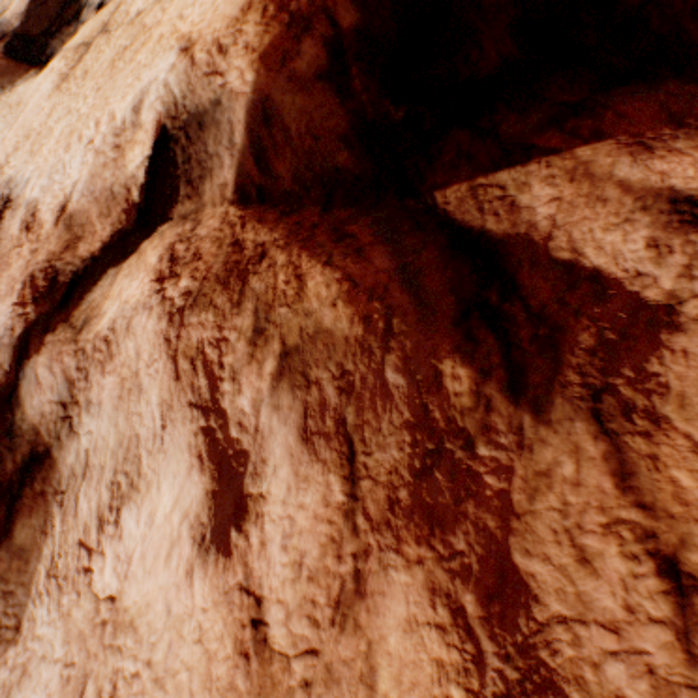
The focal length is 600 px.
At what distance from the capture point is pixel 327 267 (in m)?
2.72

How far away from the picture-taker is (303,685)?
208 centimetres

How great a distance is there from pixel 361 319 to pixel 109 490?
1561 mm

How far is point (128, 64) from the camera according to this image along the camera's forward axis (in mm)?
4278

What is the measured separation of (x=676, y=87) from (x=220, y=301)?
2.67m

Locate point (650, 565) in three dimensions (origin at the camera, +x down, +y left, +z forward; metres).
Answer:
(0.62, -0.86, 1.86)

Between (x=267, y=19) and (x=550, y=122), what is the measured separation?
5.54 feet

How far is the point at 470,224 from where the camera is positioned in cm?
294

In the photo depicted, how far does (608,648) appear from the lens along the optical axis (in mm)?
1779

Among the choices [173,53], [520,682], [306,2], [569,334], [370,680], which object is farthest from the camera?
[173,53]

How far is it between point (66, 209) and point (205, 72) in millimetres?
1442

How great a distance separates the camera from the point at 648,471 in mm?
2020

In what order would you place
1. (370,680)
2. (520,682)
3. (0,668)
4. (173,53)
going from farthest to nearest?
(173,53)
(0,668)
(370,680)
(520,682)

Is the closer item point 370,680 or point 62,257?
point 370,680

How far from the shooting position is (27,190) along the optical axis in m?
4.61

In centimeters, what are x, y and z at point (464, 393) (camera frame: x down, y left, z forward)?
(16, -44, 237)

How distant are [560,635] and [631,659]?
0.60 feet

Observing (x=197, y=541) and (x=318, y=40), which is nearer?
(x=197, y=541)

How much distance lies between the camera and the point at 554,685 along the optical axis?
178cm

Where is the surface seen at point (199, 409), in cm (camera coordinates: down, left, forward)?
(27, 70, 278)

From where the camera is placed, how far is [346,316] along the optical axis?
2.60 metres

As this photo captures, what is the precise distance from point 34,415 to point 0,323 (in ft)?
2.41

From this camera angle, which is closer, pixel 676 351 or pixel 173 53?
pixel 676 351
